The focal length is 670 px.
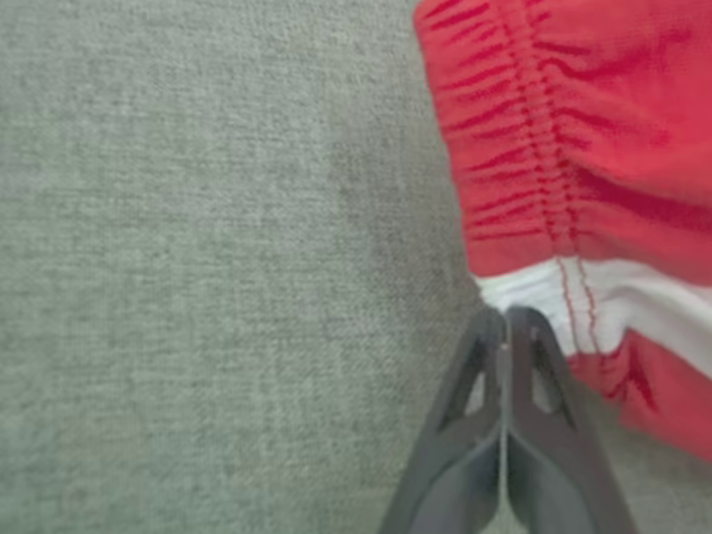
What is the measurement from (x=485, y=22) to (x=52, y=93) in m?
0.082

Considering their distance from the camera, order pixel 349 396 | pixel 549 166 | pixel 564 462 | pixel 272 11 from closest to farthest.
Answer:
1. pixel 564 462
2. pixel 549 166
3. pixel 349 396
4. pixel 272 11

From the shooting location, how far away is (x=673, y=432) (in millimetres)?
103

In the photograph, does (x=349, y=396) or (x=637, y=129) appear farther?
(x=349, y=396)

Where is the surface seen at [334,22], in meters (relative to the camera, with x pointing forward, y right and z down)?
(0.160, -0.004, -0.057)

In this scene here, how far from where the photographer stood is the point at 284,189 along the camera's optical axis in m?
0.132

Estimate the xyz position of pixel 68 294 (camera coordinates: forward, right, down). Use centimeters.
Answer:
(11.3, -4.4, 0.4)

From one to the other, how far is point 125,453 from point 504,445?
5.8cm

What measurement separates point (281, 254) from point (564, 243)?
0.053 meters

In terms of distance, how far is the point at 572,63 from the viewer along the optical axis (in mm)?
88

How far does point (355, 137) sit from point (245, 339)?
0.051 meters

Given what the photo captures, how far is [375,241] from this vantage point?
0.130 m

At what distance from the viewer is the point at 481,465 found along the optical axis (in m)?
0.074

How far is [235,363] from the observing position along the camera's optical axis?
11.2 centimetres

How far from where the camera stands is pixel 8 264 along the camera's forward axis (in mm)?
114

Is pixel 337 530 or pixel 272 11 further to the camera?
pixel 272 11

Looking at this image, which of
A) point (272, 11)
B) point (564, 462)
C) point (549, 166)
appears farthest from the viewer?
point (272, 11)

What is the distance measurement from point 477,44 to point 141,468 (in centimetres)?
7.8

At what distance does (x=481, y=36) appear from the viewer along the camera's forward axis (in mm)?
93

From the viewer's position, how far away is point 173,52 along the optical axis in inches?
5.66

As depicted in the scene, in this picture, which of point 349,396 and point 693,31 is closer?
point 693,31

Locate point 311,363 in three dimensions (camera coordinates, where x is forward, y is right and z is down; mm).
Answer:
(115, -7, 16)

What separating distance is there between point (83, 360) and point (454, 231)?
70 mm
